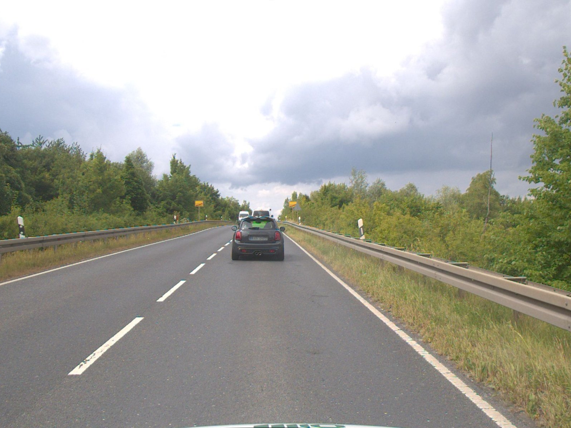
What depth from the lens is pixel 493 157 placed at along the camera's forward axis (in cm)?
1974

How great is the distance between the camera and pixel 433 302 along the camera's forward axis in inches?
340

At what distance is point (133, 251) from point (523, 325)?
17976 millimetres

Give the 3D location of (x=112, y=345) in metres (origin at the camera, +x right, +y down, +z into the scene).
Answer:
(-2.01, 1.45, 6.65)

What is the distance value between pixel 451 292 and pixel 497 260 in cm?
214

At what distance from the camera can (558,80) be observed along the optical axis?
1115 centimetres

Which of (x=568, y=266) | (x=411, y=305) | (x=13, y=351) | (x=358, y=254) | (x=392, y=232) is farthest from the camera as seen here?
(x=392, y=232)

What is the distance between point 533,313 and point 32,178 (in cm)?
7042

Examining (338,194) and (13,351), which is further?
(338,194)

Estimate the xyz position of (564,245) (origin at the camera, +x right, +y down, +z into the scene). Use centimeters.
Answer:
(485, 53, 1017)

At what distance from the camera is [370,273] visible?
41.9 feet

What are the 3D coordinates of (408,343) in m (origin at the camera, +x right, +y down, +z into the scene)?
(1.45, 1.46, 6.85)

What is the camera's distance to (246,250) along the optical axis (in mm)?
18323

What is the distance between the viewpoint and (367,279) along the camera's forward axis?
485 inches

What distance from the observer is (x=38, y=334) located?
7.18 m

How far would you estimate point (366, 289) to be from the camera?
458 inches

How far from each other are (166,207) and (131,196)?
27.5 m

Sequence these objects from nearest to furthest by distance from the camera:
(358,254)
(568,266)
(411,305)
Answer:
(411,305), (568,266), (358,254)

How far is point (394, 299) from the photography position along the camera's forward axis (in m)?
9.65

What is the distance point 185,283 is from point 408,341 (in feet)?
21.3

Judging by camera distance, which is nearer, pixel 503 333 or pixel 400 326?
pixel 503 333

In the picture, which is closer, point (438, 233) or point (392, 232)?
point (438, 233)

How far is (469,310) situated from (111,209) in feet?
106
